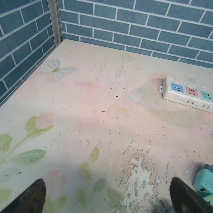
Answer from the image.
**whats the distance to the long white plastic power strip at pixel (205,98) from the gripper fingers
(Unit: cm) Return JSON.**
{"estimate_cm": 38.4}

